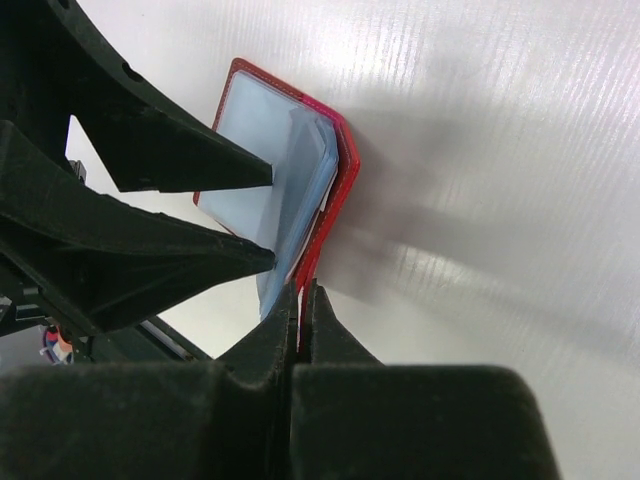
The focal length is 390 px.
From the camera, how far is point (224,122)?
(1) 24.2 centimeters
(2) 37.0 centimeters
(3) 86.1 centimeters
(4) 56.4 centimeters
1
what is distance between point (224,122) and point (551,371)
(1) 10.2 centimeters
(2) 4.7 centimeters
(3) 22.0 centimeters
3
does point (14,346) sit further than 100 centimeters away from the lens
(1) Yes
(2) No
2
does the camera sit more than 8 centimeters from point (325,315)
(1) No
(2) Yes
2
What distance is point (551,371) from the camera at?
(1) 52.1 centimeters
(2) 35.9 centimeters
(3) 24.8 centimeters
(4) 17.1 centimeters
4
